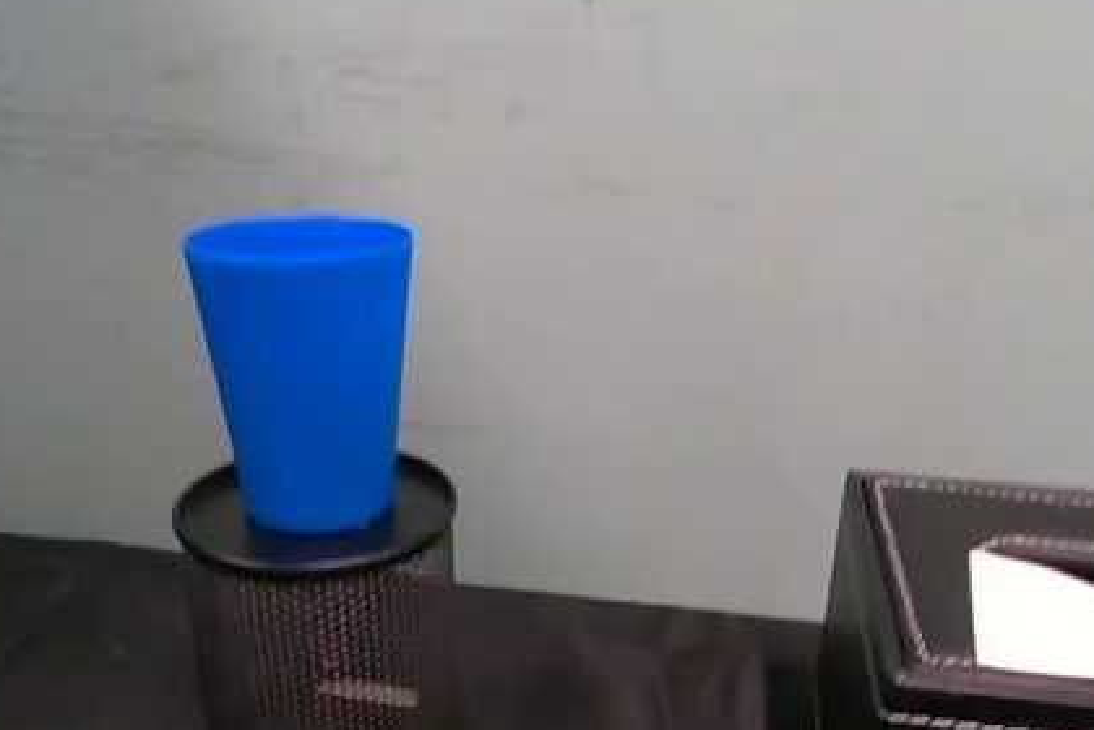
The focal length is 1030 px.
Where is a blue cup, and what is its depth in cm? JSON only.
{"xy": [300, 295], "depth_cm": 26.2}
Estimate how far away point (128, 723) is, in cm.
36.3
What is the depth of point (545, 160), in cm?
67.8
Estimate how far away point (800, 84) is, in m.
0.637
